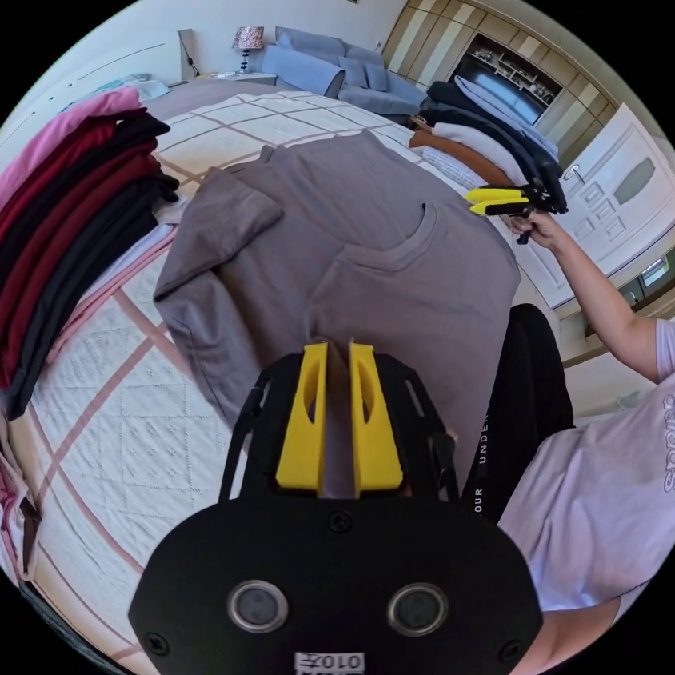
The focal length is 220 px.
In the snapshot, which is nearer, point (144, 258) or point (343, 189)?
point (144, 258)

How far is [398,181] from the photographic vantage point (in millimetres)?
391

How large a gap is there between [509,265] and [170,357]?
0.601 m

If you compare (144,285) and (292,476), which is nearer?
(292,476)

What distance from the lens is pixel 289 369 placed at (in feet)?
0.332

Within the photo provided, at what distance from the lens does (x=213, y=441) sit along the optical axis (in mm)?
154

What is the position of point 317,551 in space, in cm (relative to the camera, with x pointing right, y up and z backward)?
(-0.4, -5.0, -3.7)

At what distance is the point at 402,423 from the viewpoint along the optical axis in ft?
0.254

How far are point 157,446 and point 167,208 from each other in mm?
259

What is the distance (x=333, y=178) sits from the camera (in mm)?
330

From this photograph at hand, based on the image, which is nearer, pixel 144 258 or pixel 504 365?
pixel 144 258

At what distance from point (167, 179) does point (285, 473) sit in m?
0.294

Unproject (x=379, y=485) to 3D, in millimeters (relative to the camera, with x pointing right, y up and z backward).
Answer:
(13, -45, -58)

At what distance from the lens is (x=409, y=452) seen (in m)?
0.067

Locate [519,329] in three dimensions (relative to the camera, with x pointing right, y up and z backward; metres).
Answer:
(0.442, 0.027, -0.440)

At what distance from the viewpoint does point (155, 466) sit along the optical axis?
0.424 ft

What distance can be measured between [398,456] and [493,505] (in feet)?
1.362

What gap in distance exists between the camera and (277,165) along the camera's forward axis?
1.013 ft

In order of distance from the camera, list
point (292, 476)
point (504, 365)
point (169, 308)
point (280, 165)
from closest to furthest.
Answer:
point (292, 476)
point (169, 308)
point (280, 165)
point (504, 365)

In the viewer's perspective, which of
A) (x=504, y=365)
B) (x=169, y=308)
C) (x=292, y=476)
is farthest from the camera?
(x=504, y=365)

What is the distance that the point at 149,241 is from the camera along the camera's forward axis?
18.3 centimetres

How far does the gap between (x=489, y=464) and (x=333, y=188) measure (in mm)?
552

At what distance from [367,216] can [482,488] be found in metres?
0.509
